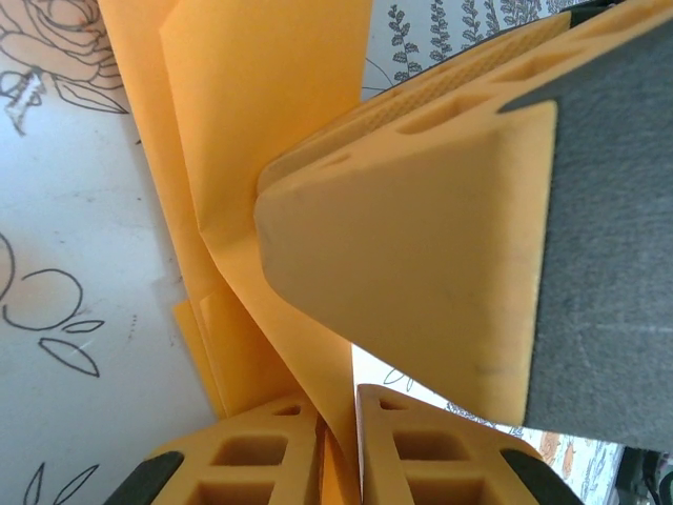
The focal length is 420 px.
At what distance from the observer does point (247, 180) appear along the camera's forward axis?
0.072 meters

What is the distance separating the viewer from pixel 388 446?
65 mm

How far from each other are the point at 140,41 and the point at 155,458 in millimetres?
63

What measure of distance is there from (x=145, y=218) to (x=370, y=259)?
0.139ft

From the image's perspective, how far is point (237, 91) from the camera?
0.067 meters

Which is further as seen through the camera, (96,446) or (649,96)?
(96,446)

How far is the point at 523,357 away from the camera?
0.142 ft

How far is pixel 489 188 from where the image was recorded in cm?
3.7

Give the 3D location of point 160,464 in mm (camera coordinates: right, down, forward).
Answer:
(-26, 32, 61)

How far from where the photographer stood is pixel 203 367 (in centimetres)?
7.7

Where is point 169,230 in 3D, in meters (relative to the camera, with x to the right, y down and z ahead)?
(-0.028, -0.004, 0.071)

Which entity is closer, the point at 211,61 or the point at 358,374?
the point at 211,61

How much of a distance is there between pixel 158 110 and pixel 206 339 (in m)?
0.040

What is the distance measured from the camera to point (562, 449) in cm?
22.4

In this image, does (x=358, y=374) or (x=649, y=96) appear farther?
(x=358, y=374)

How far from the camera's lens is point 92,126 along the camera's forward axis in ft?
0.207

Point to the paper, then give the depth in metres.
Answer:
(263, 137), 0.072 metres

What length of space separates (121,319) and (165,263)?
12mm
